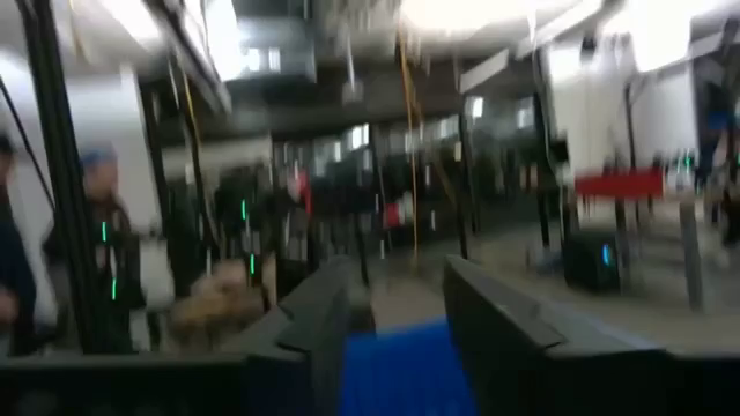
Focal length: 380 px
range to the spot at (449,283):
10 cm
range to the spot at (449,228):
418 cm
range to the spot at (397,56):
407 cm
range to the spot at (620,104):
360 cm
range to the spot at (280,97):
391 cm
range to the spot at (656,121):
334 cm
